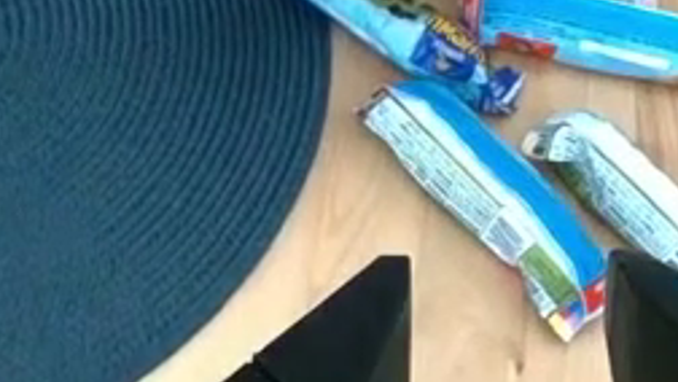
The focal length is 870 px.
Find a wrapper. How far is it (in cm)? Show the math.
Position in the image: (466, 168)
Edge pixels: (463, 225), (529, 165)
Size in the image = √((529 - 463)² + (225 - 165)²) = 89 px
True size ≈ 3.7 cm
Distance from the camera = focal length · true size / size in the image = 870 · 3.7 / 89 = 36.2 cm
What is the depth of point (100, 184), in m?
0.353
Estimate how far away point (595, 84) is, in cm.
42.3
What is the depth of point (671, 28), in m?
0.419
